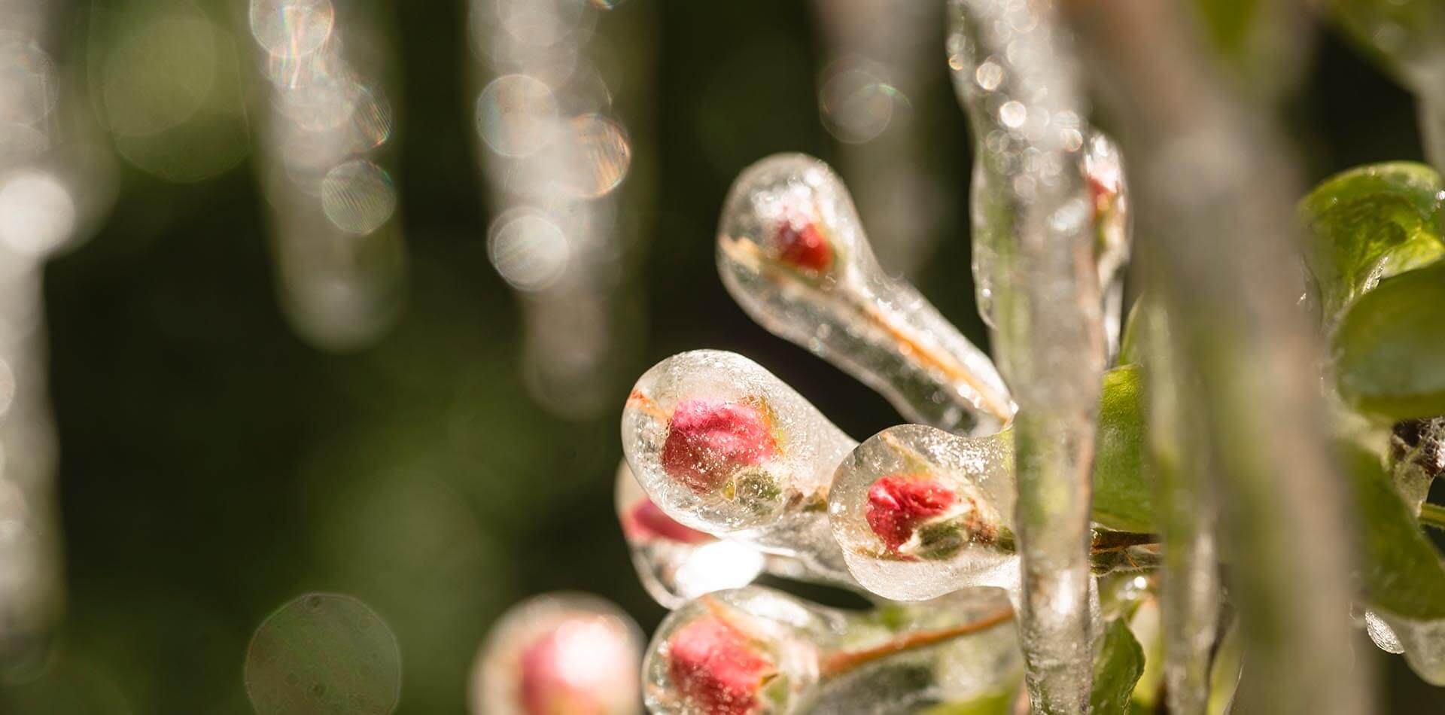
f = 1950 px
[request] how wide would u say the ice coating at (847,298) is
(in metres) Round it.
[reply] 0.01 m
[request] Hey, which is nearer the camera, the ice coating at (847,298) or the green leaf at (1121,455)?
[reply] The green leaf
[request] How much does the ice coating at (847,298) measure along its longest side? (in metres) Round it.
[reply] 0.03 m
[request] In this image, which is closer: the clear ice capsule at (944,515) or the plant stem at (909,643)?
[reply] The clear ice capsule
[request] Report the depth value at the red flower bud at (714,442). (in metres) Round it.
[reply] 0.15 m
